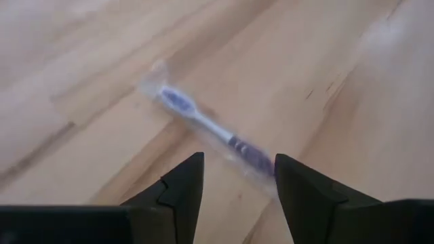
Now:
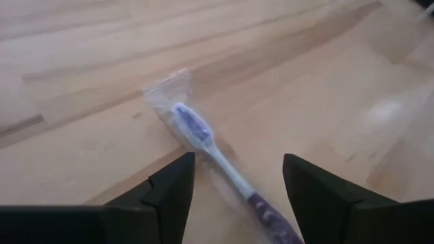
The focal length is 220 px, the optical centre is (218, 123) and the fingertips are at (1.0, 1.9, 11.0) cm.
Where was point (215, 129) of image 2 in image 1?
[196, 98]
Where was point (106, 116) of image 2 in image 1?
[115, 111]
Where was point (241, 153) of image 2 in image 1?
[220, 111]
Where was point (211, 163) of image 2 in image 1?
[197, 125]
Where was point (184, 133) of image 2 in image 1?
[173, 108]
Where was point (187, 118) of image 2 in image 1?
[171, 98]
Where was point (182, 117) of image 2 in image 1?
[168, 97]
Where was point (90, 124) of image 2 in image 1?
[106, 119]
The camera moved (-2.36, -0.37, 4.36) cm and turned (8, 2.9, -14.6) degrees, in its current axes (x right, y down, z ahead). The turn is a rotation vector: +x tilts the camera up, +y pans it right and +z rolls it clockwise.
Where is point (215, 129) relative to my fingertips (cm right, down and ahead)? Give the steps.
In image 1: (196, 98)
Lens distortion: small
Without the rotation = (196, 98) rotated by (-8, -2.9, 14.6) degrees = (188, 122)
Parallax in x = 188 − 215 = -27 px
Pixels from centre = 188 − 218 = -30 px
Depth = (focal length × move right − pixels from centre × move ahead) ÷ parallax = (220 × (-2.36) − (-30) × 4.36) ÷ (-27) = (-519.2 − (-130.8)) ÷ (-27) = -388.4 ÷ (-27) = 14.4 cm
Right of the camera = (x − centre x) × depth ÷ focal length = (215 − 218) × 14.4 ÷ 220 = -0.2 cm
Down from the camera = (y − centre y) × depth ÷ focal length = (129 − 123) × 14.4 ÷ 220 = 0.4 cm
Offset = (right, down, depth) − fingertips = (-0.2, 0.4, 14.4) − (1.0, 1.9, 11.0) = (-1.2, -1.5, 3.4) cm
Between the fingers? no
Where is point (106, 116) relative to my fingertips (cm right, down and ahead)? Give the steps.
In image 1: (115, 111)
Lens distortion: small
Without the rotation = (115, 111) rotated by (-8, -2.9, 14.6) degrees = (104, 114)
Parallax in x = 104 − 106 = -2 px, too small to triangulate
Depth ≈ 12.4 cm
Right of the camera = (x − centre x) × depth ÷ focal length = (106 − 218) × 12.4 ÷ 220 = -6.3 cm
Down from the camera = (y − centre y) × depth ÷ focal length = (116 − 123) × 12.4 ÷ 220 = -0.4 cm
Offset = (right, down, depth) − fingertips = (-6.3, -0.4, 12.4) − (1.0, 1.9, 11.0) = (-7.3, -2.3, 1.4) cm
Between the fingers? no
